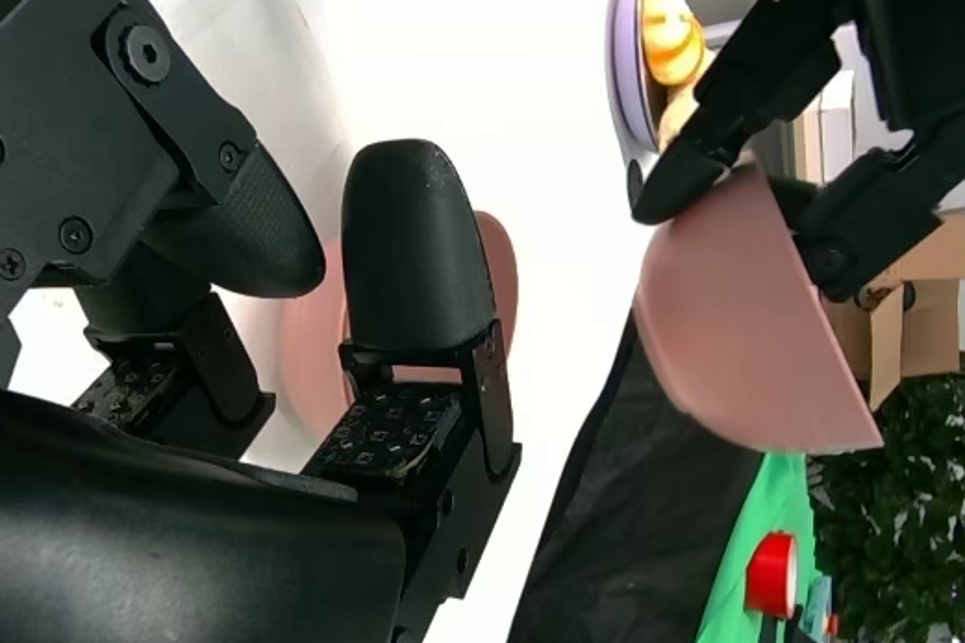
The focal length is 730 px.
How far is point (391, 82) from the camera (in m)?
0.414
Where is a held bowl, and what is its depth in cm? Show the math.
Location: (739, 343)
Edge pixels: (682, 213), (790, 451)
Apparent size = √((790 - 682)² + (451 - 213)²) = 261 px
Real size ≈ 10.1 cm
Depth = focal length × real size / apparent size = 730 × 10.1 / 261 = 28.2 cm
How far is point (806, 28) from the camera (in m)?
0.247
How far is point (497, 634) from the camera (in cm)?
53.9
